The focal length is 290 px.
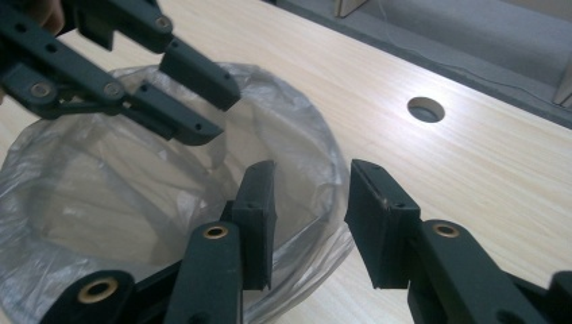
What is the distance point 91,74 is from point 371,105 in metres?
0.351

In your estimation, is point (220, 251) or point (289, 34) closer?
point (220, 251)

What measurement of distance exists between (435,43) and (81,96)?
6.258 feet

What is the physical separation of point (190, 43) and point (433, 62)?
1468 millimetres

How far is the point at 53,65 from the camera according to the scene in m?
0.107

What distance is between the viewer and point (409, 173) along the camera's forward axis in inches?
13.30

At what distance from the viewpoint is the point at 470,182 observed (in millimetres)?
332

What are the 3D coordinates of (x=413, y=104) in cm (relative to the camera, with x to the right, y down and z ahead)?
(18.0, -8.1, 41.2)

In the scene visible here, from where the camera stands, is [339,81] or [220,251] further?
[339,81]

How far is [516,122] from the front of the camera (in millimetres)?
390

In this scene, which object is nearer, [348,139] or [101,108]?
[101,108]

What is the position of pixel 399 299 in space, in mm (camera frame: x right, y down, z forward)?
(102, 122, 259)

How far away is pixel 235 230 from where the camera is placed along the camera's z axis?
2.72 inches

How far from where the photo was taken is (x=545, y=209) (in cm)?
31.3

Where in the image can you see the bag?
(101, 176)

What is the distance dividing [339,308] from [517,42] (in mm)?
2088

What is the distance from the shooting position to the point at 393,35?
66.51 inches

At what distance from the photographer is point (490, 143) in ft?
1.202
